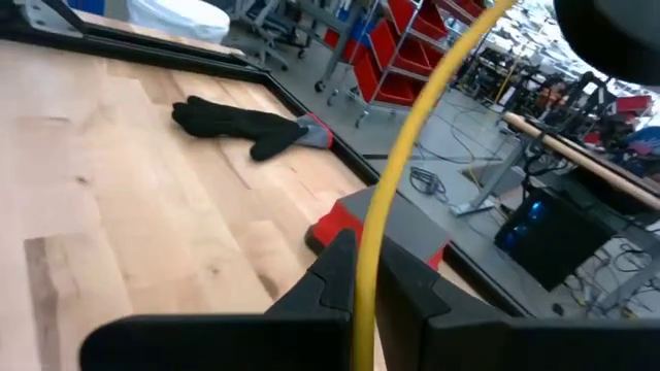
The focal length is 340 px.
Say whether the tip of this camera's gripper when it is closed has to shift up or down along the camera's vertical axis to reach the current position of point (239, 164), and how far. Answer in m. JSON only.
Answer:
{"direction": "up", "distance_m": 0.045}

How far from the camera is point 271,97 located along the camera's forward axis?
593mm

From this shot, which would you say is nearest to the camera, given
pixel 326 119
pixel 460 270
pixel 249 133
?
pixel 460 270

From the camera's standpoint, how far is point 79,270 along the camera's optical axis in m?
0.208

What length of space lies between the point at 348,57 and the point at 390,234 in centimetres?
326.7

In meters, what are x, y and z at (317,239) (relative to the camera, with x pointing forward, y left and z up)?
(0.311, 0.013, -0.049)

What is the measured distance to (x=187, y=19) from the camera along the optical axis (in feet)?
4.520

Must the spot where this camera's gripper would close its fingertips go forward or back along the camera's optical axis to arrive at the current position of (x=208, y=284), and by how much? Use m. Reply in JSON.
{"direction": "forward", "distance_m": 0.129}

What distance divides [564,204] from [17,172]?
93.87 inches

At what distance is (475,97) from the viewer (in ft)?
18.106

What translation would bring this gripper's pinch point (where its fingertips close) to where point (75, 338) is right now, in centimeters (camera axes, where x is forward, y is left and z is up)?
(6.8, 14.8, -6.3)

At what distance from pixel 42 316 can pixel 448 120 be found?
16.415ft

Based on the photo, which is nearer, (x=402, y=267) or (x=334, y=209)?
(x=402, y=267)

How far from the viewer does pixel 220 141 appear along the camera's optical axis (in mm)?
401

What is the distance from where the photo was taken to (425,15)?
2.827 m

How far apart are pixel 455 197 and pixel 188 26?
218.0 cm

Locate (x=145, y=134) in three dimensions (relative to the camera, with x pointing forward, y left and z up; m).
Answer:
(0.349, 0.196, 0.056)

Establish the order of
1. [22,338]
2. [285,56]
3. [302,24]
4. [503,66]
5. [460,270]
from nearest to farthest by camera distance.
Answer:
[22,338], [460,270], [302,24], [285,56], [503,66]

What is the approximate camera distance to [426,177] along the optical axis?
2.689 m

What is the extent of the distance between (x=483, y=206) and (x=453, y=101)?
338.1cm

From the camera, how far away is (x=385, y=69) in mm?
2880

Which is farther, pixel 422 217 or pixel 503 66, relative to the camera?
pixel 503 66

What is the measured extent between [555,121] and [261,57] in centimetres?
259.9

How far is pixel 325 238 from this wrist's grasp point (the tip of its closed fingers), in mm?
199

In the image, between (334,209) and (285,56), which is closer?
(334,209)

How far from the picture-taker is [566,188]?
82.05 inches

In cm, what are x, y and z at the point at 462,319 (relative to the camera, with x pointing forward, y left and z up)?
(5.6, -2.2, -2.3)
